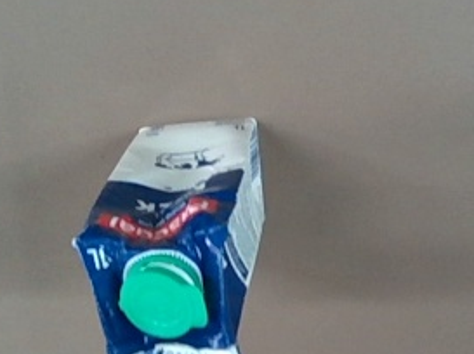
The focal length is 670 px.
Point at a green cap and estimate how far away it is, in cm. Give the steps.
Position in the image: (162, 299)
Opposite edges: (154, 250), (167, 339)
Span in the image = sqrt((167 - 154)**2 + (339 - 250)**2) = 90 px
Real span ~ 3.5 cm
Distance = focal length * real span / span in the image = 670 * 3.5 / 90 = 26.1 cm
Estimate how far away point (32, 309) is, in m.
0.48
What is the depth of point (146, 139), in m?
0.40
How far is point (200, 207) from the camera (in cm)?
27.5
